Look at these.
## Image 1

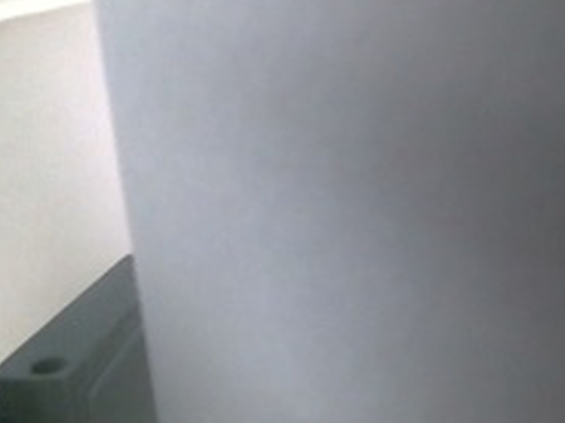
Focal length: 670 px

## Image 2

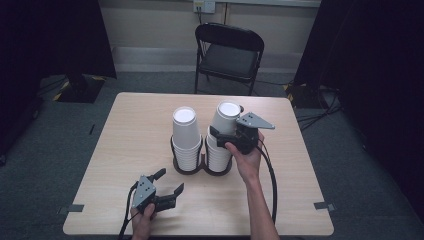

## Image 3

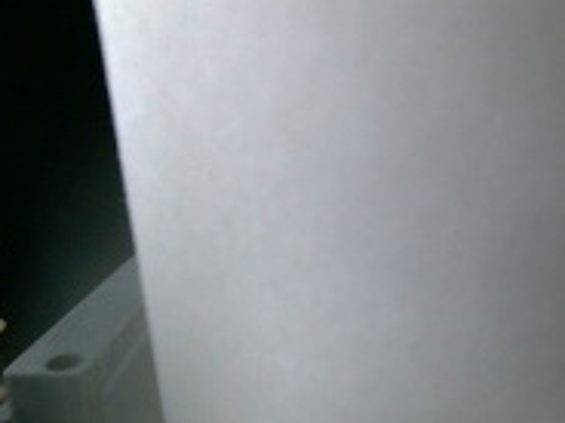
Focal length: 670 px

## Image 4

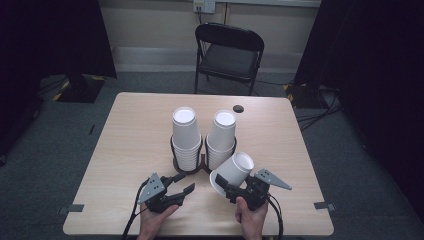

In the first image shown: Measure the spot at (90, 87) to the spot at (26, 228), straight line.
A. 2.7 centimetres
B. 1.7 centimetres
A
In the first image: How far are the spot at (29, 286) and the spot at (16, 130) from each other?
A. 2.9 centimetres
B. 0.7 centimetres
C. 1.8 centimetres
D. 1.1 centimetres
A
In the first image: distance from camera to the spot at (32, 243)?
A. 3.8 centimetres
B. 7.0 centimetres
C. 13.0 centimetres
C
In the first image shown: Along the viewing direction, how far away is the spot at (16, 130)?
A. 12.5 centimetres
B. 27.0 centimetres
A
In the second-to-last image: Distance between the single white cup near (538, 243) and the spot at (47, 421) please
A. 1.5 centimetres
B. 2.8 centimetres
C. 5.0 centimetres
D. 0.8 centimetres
C
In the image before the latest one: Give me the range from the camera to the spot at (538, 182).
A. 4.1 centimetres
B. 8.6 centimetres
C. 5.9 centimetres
A
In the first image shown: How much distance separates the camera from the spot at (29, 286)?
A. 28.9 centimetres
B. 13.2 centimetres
B
